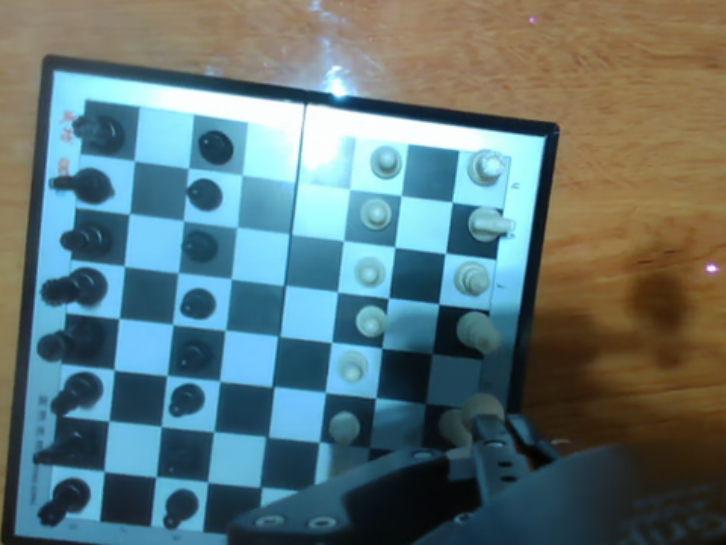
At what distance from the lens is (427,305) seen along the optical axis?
0.985 feet

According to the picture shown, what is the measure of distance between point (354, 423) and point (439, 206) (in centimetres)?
10.2

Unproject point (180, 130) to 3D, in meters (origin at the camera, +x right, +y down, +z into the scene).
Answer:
(-0.077, -0.060, 0.293)

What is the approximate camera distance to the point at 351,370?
0.289m

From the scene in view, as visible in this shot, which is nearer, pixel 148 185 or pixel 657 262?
pixel 148 185

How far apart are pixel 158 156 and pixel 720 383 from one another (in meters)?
0.277

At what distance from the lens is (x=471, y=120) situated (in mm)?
295

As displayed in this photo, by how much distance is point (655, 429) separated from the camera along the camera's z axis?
32.1 centimetres

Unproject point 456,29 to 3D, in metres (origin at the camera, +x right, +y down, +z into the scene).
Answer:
(0.042, -0.109, 0.306)

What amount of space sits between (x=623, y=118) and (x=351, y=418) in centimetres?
18.3

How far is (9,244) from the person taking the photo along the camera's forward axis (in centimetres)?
31.1

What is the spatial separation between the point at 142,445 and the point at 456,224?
16.7 cm

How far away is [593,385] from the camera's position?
1.046 feet

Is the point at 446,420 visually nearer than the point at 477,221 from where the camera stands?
No

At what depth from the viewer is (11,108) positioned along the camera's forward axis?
0.306m

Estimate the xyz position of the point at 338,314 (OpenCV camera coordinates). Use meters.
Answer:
(-0.011, 0.018, 0.300)

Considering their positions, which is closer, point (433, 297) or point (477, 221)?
point (477, 221)

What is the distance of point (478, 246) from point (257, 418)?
0.123 m

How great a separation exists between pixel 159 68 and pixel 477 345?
0.586ft

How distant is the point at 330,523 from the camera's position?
0.105 metres

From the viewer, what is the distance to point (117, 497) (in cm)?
30.4
